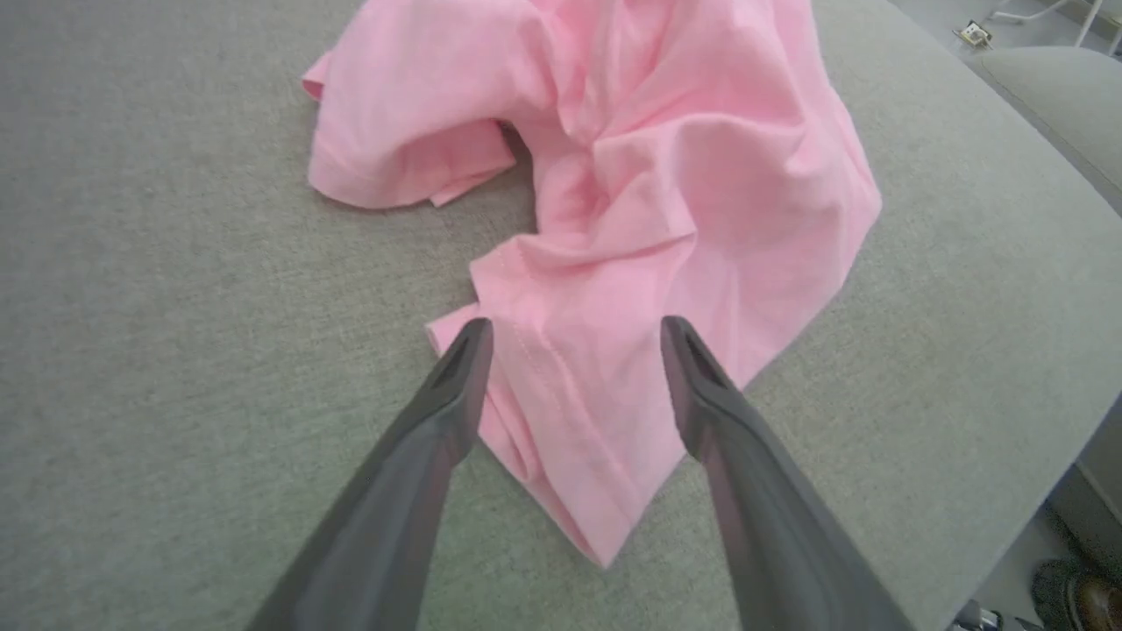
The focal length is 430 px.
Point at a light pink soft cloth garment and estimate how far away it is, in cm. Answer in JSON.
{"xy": [668, 102], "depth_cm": 15.3}
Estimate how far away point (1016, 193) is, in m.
0.275
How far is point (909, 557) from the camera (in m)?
0.150
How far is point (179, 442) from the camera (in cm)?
11.4
